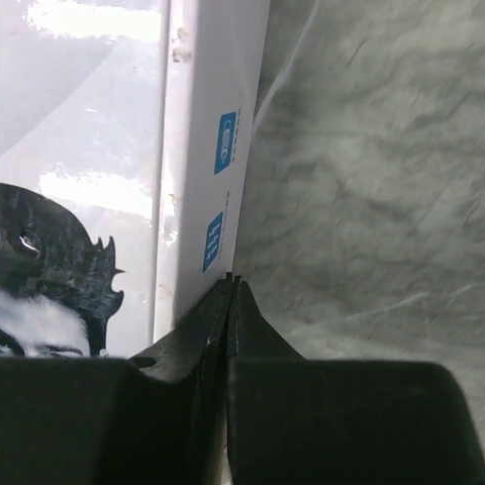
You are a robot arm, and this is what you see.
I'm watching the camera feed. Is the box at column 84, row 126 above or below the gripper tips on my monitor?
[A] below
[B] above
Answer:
B
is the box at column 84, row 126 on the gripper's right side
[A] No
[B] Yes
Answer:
A
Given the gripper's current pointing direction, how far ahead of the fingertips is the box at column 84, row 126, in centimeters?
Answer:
1.2 centimeters.
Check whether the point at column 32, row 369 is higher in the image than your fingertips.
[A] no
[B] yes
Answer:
A
